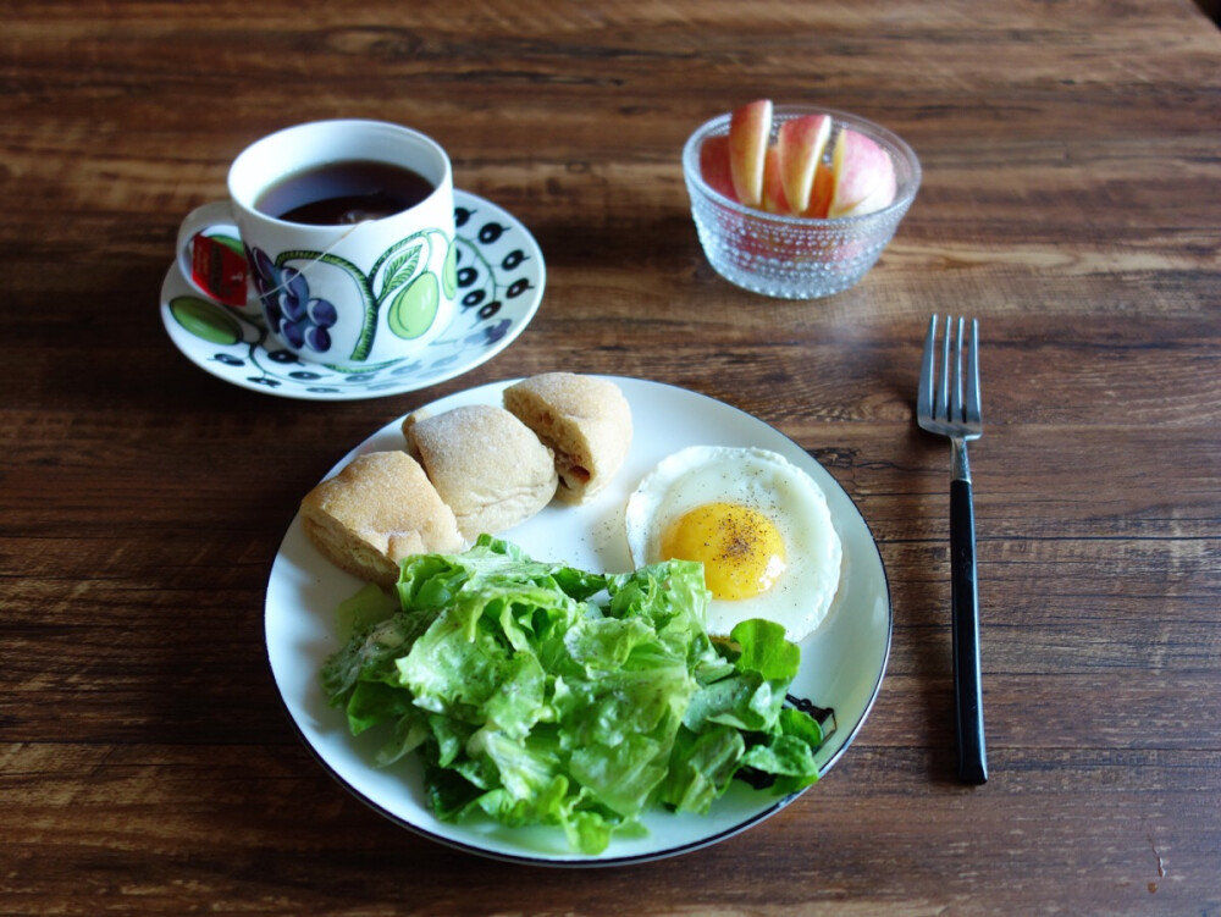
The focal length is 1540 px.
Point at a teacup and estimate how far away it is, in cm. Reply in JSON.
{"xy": [332, 242], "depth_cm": 61.7}
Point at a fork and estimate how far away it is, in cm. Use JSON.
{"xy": [960, 425], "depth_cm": 65.0}
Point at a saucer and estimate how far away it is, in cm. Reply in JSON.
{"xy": [458, 351], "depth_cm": 65.9}
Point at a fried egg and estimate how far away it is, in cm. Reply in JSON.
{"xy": [741, 534], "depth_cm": 59.1}
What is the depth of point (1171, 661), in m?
0.57
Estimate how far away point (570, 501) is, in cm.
61.7
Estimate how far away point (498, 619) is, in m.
0.52
